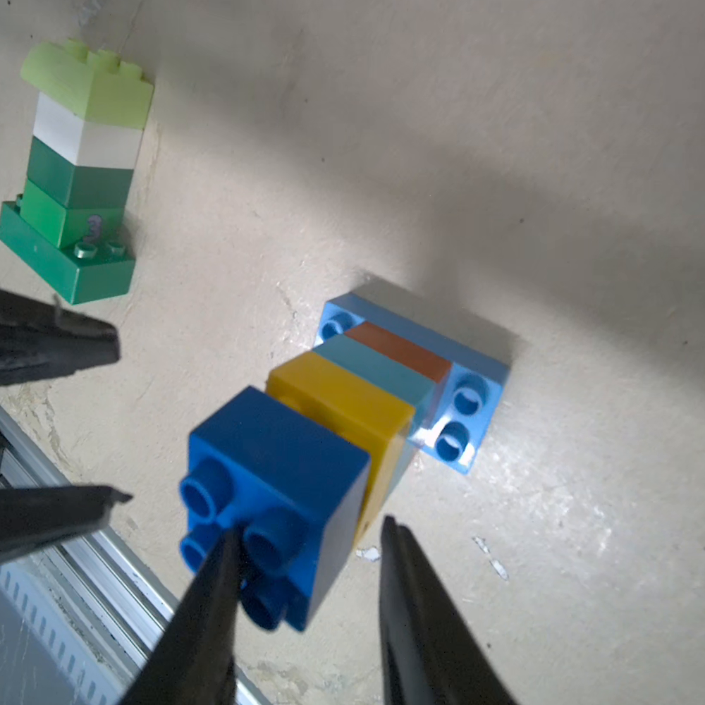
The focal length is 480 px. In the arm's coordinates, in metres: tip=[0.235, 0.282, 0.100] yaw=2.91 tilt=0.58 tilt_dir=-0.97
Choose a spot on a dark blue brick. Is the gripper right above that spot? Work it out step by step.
Dark blue brick: at (273, 460)
Spot straight below the gripper: (317, 565)
Gap right in the picture ≈ -0.005 m
Gap up in the picture ≈ 0.022 m
Picture right, in the arm's axes = (cos(yaw), sin(yaw)) = (cos(2.91), sin(2.91)) = (-0.973, 0.230)
Picture up, in the arm's axes = (-sin(yaw), cos(yaw)) = (-0.230, -0.973)
Move = gap right × picture right + gap up × picture up = -0.005 × (-0.973, 0.230) + 0.022 × (-0.230, -0.973) = (0.000, -0.023) m
New position = tip + move = (0.235, 0.282) + (0.000, -0.023) = (0.235, 0.259) m
Distance to move = √(0.000² + (-0.023)²) = 0.023 m
Lined up (within 0.02 m)? 0.023 ≥ 0.02, so no
